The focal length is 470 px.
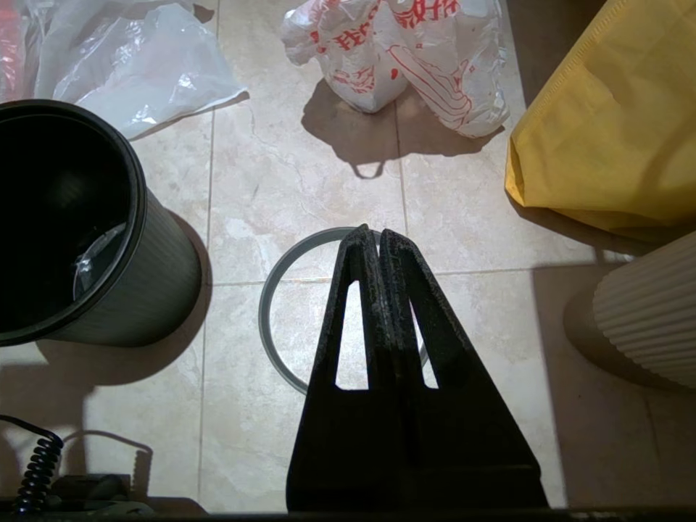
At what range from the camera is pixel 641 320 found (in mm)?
496

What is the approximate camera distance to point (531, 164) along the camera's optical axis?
0.65m

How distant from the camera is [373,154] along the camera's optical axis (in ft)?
2.42

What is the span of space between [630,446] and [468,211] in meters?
0.39

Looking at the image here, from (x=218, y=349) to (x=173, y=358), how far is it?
2.57 inches

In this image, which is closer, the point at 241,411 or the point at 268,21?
the point at 241,411

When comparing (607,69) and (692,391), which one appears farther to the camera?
(692,391)

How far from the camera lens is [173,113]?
2.474 ft

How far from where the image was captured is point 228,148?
741 mm

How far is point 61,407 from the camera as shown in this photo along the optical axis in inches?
25.35

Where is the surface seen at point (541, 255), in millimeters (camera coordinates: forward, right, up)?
(692, 284, 8)

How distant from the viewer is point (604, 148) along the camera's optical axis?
0.54m

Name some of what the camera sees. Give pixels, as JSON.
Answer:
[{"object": "hoop", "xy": [264, 313]}]

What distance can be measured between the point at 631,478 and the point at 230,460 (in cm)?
52.9

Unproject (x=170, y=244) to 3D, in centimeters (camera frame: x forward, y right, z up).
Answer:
(55.4, -21.3, 2.0)

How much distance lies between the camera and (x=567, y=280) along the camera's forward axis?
0.68 metres

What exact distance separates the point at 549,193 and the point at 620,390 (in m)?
0.29

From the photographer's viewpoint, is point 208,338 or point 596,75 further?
point 208,338
